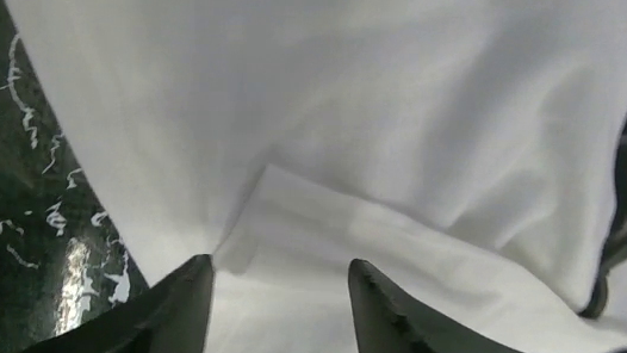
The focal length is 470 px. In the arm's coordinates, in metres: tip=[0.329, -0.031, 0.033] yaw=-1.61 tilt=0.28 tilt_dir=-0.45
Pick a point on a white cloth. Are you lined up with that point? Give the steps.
White cloth: pixel (429, 80)
Where the gripper would land: (274, 225)
Offset right in the image ≈ 0.048 m
Offset up in the image ≈ 0.054 m
Image right, in the arm's axes = (cos(yaw), sin(yaw)) = (cos(-1.61), sin(-1.61)) = (-0.039, -0.999)
Image up, in the arm's axes = (-sin(yaw), cos(yaw)) = (0.999, -0.039)
Move = offset right × image right + offset up × image up = 0.048 × (-0.039, -0.999) + 0.054 × (0.999, -0.039) = (0.052, -0.050) m
New position = tip + move = (0.329, -0.031) + (0.052, -0.050) = (0.381, -0.081) m
Distance to move = √(0.052² + (-0.050)²) = 0.072 m
Lined up (within 0.02 m)? 0.072 ≥ 0.02, so no
